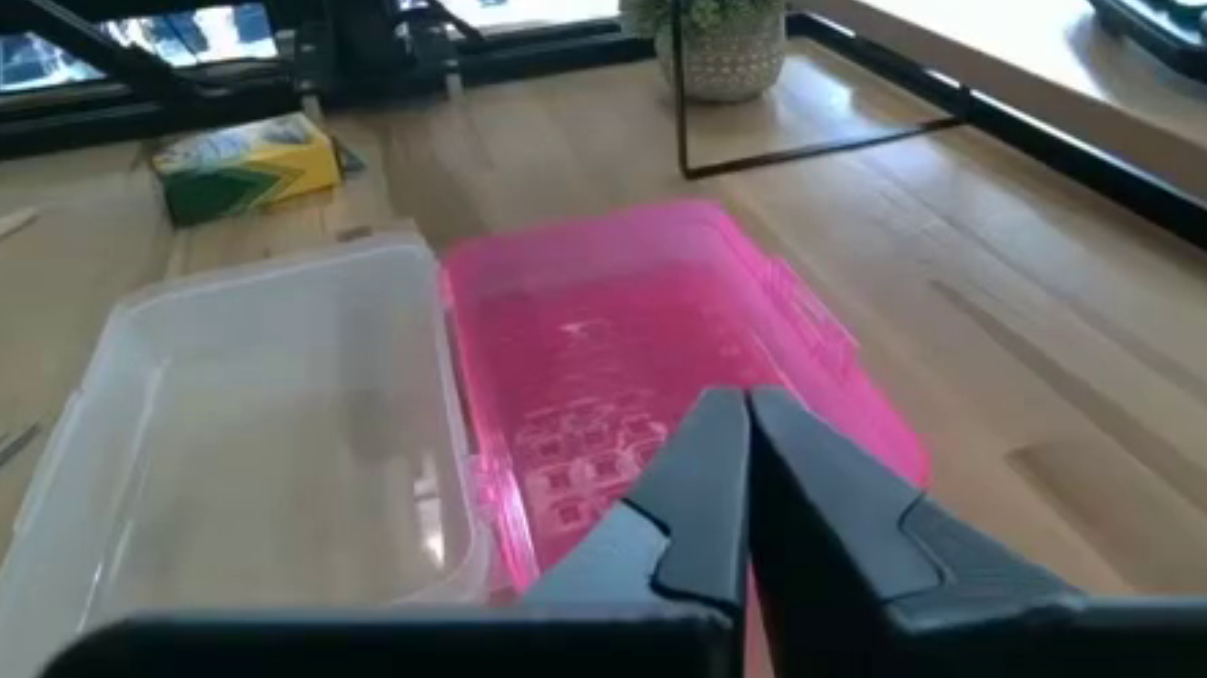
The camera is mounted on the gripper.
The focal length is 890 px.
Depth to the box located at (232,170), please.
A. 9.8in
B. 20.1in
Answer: B.
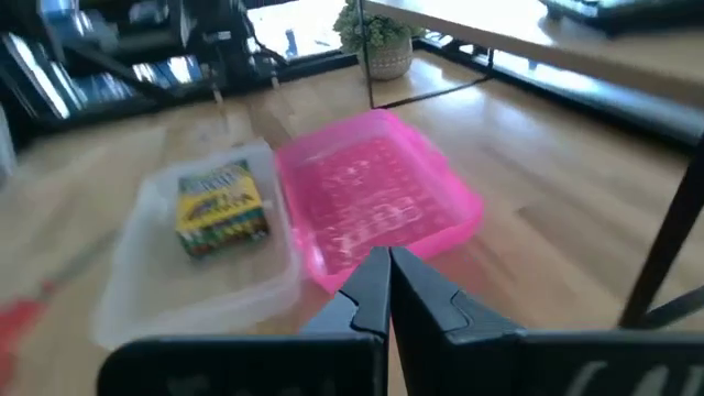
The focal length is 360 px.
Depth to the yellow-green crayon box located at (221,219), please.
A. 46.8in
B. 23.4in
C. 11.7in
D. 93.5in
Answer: C.
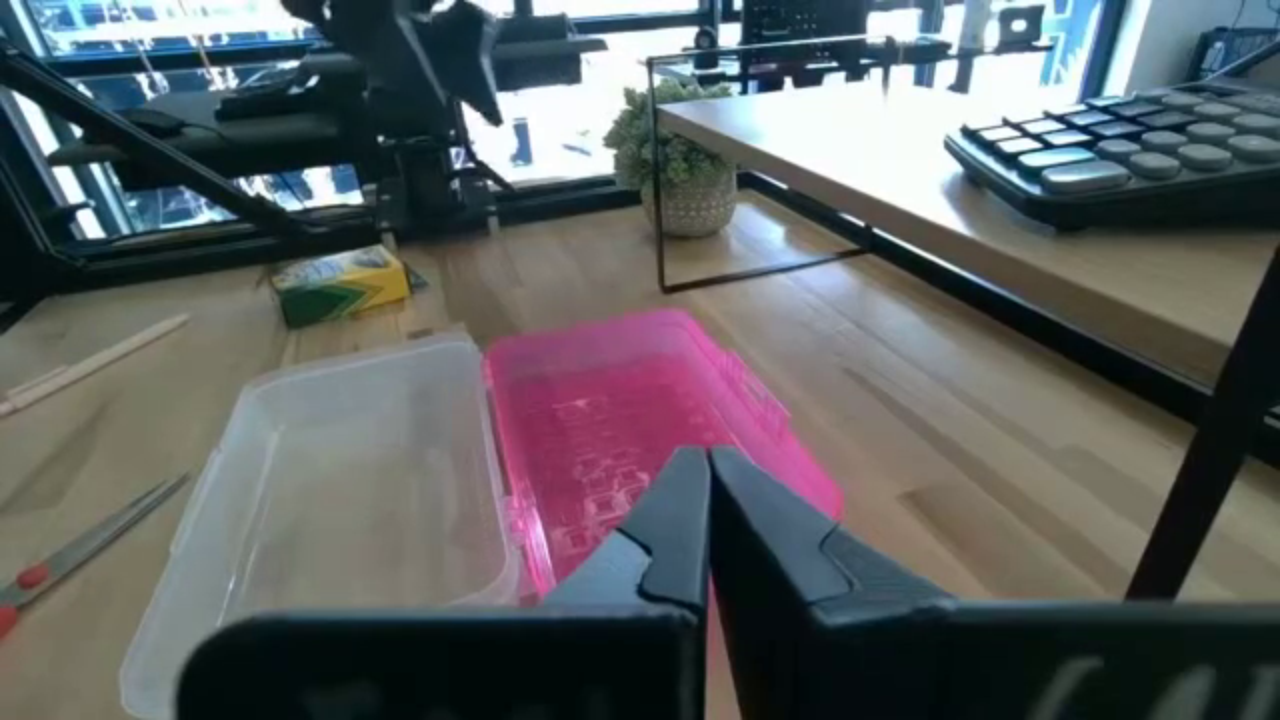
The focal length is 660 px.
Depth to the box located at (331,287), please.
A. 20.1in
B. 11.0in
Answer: A.
